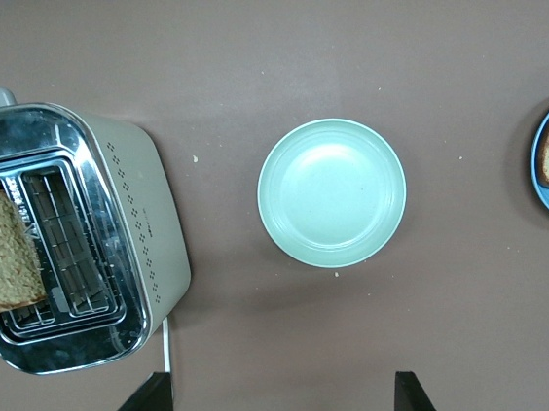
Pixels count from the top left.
the blue plate at pixel (x=332, y=180)_width: 19.8 cm
the blue plate at pixel (x=332, y=180) z-depth: 51.7 cm
measured distance the toaster at pixel (x=84, y=179) to the blue plate at pixel (x=332, y=180): 29.8 cm
